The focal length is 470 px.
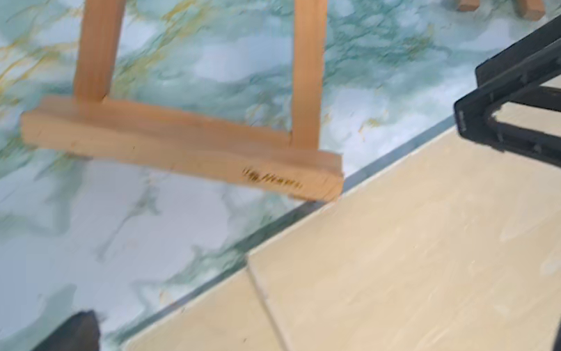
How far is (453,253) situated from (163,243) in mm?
197

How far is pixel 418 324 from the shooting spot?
0.318 meters

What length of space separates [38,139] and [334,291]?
0.660ft

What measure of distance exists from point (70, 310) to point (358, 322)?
0.570ft

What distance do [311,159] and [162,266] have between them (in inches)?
4.50

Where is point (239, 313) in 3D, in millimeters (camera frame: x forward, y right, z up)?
(311, -23, -75)

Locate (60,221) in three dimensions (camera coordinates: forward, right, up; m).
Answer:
(0.323, -0.139, -0.023)

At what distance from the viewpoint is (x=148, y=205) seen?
331 millimetres

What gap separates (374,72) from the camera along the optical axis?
390 mm

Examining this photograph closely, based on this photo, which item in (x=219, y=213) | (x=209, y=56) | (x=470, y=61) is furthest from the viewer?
(x=470, y=61)

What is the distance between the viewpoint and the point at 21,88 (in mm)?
349

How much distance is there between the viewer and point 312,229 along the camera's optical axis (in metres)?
0.328

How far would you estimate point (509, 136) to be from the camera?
7.05 inches

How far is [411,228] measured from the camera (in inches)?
13.27

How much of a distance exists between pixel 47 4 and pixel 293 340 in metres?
0.304

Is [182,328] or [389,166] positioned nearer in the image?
[182,328]

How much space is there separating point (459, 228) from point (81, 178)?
265mm

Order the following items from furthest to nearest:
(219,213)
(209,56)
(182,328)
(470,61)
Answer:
1. (470,61)
2. (209,56)
3. (219,213)
4. (182,328)

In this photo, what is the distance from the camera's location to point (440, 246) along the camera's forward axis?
335 millimetres

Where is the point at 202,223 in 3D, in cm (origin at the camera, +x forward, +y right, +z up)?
(33.2, -5.1, -2.7)

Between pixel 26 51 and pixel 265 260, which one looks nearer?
pixel 265 260

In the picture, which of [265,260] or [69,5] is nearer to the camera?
[265,260]

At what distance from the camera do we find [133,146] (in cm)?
29.3
